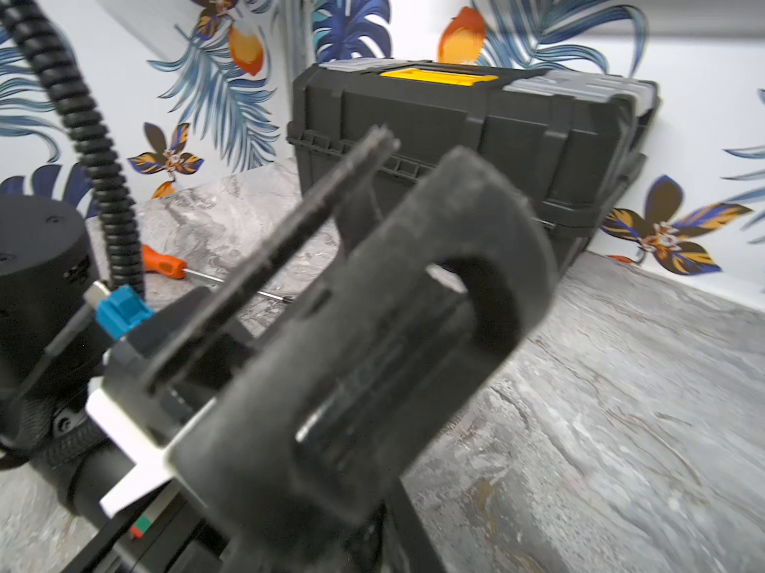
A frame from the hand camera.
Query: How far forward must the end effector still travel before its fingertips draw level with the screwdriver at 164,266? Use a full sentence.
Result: The approach-axis offset between the TCP and the screwdriver at 164,266 is 32 centimetres.
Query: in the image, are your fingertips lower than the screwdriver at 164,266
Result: Yes.
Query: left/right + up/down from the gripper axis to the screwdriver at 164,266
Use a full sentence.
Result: It's 21 centimetres to the left and 7 centimetres down in the gripper's frame.
